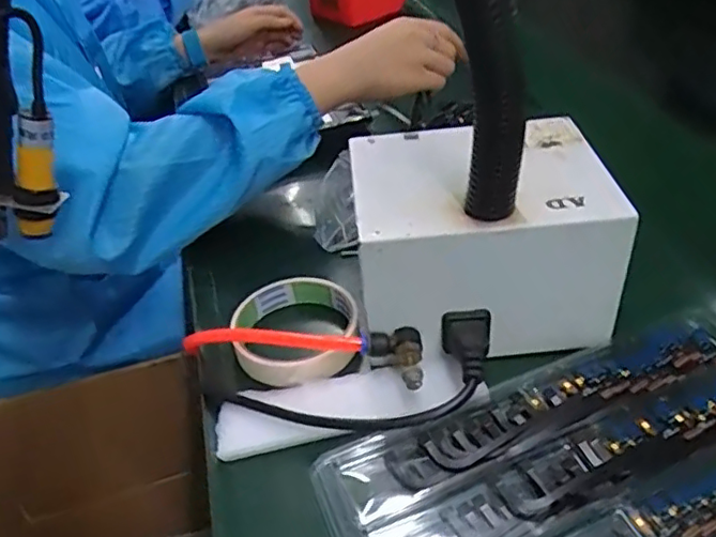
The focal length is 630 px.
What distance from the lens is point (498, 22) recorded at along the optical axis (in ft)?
0.961

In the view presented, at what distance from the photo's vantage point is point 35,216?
33.8 centimetres

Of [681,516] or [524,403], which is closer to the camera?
[681,516]

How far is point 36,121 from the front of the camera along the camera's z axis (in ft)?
1.036

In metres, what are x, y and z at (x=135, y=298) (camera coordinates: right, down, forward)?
(-0.241, 0.033, 0.685)

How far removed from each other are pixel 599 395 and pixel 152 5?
0.869 meters

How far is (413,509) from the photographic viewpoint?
0.325 meters

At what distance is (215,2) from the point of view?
3.144 ft

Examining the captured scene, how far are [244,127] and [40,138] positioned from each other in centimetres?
17.4

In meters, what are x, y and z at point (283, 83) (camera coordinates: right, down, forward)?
(-0.062, -0.153, 0.524)

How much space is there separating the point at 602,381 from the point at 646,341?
4.3 centimetres

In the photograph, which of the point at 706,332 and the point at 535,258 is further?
the point at 706,332

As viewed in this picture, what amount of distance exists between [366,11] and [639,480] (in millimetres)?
871

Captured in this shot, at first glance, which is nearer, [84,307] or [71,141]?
[71,141]

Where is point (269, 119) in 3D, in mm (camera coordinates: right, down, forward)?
(-70, -117, 498)

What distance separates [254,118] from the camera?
0.490 m

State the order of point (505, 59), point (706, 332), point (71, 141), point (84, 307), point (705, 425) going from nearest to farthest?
point (505, 59) → point (705, 425) → point (706, 332) → point (71, 141) → point (84, 307)

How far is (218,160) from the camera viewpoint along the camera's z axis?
506mm

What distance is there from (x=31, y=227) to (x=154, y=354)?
0.385m

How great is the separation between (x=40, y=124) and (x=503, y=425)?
0.958ft

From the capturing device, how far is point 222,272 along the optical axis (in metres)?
0.639

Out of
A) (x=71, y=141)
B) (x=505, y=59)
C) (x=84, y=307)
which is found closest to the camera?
(x=505, y=59)

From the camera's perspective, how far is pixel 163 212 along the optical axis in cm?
50.0
